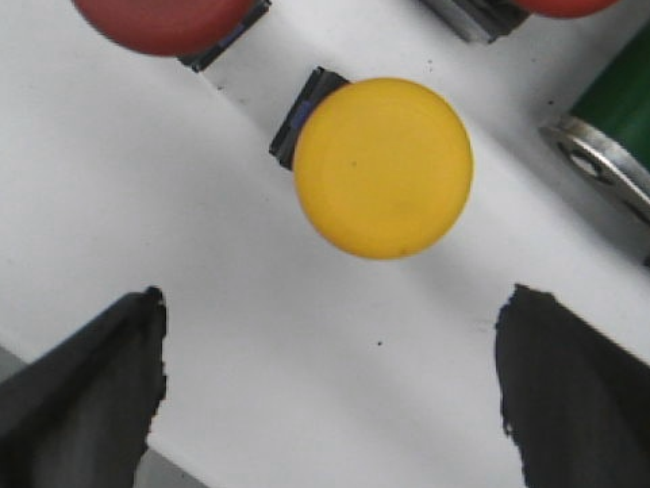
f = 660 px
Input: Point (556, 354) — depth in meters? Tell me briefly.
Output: 0.102 m.
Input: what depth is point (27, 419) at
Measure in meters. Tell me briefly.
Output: 0.076 m, roughly.
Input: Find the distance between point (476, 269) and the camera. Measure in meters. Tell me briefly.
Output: It's roughly 0.224 m from the lens.
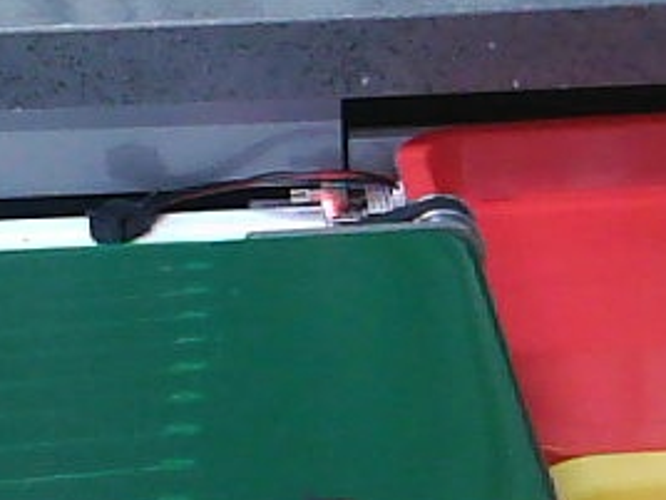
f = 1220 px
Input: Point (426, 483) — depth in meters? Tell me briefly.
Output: 0.294 m.
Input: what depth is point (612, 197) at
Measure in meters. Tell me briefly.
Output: 0.586 m, roughly.
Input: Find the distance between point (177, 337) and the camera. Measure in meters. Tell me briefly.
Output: It's roughly 0.358 m from the lens.
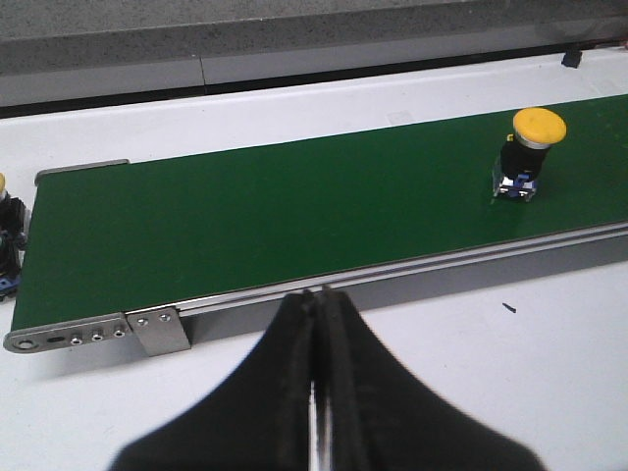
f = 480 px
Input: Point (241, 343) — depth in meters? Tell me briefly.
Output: 0.397 m.
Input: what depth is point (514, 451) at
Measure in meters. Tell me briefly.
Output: 0.057 m, roughly.
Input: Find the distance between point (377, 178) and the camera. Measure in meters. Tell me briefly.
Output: It's roughly 0.420 m from the lens.
